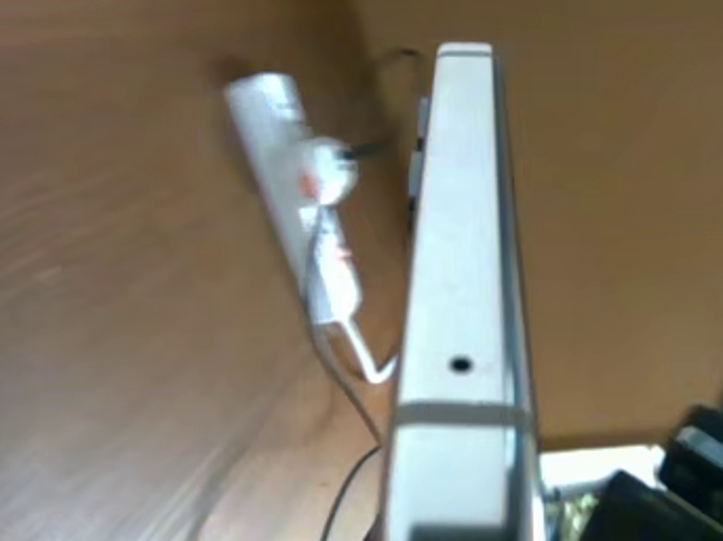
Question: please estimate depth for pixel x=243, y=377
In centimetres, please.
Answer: 48 centimetres.

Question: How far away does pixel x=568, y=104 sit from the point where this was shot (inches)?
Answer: 33 inches.

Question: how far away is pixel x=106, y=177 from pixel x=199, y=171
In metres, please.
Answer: 0.09 metres.

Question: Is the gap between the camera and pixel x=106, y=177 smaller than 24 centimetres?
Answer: Nope.

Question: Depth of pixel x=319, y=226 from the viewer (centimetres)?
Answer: 57 centimetres.

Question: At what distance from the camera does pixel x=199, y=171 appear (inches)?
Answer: 19 inches.

